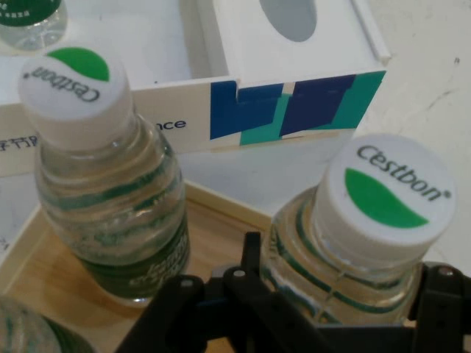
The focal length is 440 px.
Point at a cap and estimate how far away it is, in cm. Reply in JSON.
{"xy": [76, 97], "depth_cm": 13.0}
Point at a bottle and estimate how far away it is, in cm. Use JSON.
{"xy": [110, 185], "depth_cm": 15.5}
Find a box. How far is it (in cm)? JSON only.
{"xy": [247, 84], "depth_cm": 28.5}
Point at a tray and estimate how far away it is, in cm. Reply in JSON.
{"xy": [41, 275], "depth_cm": 29.5}
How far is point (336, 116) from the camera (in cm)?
33.7
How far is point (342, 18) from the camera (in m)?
0.314
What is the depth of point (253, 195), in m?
0.330
